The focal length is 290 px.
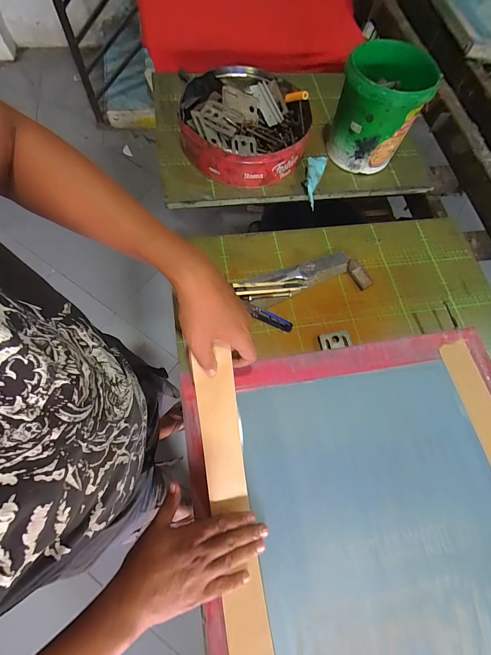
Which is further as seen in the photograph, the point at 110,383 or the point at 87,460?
the point at 110,383

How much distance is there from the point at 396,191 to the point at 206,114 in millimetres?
421

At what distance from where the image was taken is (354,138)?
575mm

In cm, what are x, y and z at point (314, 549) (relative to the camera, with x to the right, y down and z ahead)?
(8.4, 27.3, 36.3)

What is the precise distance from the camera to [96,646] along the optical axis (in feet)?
0.890

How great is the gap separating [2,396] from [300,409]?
334 mm

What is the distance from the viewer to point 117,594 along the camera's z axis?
0.298 meters

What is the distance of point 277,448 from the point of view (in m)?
0.406

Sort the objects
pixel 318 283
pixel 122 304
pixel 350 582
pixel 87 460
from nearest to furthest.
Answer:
pixel 87 460 → pixel 350 582 → pixel 318 283 → pixel 122 304

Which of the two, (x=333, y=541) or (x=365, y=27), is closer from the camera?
(x=333, y=541)

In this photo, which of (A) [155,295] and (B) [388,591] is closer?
(B) [388,591]

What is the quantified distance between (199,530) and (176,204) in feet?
1.771

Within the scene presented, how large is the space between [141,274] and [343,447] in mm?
1243

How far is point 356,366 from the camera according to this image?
44.1 centimetres

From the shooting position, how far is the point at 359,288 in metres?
0.534

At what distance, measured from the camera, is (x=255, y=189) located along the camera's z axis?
0.597 m

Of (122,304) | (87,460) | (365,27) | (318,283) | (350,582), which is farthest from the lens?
(122,304)

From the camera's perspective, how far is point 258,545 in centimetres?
34.7

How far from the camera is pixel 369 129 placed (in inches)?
21.80

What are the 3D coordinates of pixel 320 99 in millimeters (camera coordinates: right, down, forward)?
(184, -559, 724)

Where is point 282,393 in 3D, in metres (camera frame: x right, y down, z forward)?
(0.053, 0.094, 0.423)

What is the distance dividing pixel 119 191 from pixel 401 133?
1.790 feet

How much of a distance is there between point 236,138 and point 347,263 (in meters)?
0.324
